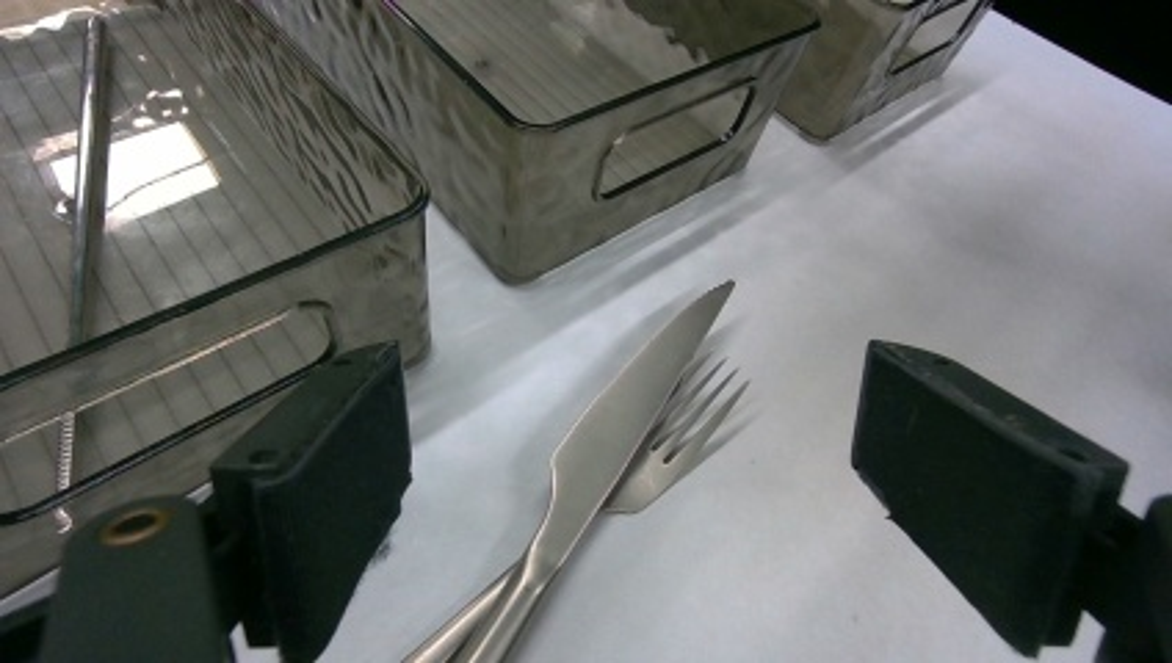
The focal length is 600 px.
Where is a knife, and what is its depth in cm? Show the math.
Location: (595, 448)
Endpoints: (560, 449), (616, 485)
Span in the image = sqrt((616 - 560)^2 + (485 - 449)^2) = 67 px
Actual span: about 2.0 cm
Depth = focal length * actual span / span in the image = 600 * 2.0 / 67 = 17.9 cm
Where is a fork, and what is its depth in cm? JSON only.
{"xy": [670, 454], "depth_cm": 20.7}
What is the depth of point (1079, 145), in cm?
37.0
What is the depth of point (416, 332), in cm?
19.5
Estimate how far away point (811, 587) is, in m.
0.189
